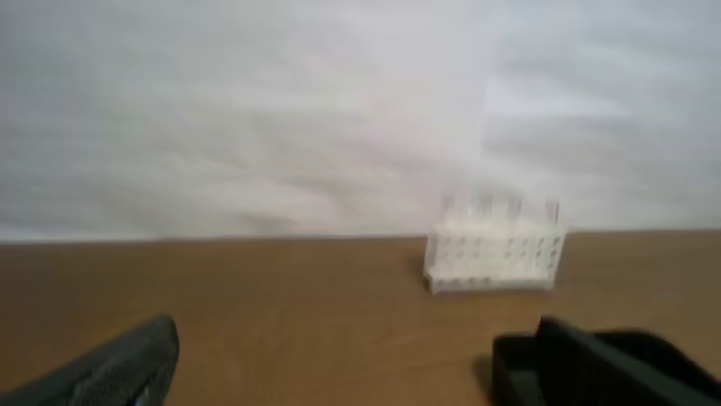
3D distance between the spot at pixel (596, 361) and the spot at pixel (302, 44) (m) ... 0.557
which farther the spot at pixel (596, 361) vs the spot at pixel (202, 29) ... spot at pixel (202, 29)
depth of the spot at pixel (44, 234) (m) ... 0.604
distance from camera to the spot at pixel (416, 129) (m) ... 0.609
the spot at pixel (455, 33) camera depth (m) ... 0.562
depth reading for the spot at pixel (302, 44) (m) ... 0.544
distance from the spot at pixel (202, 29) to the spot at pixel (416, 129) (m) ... 0.357
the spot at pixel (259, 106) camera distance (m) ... 0.568
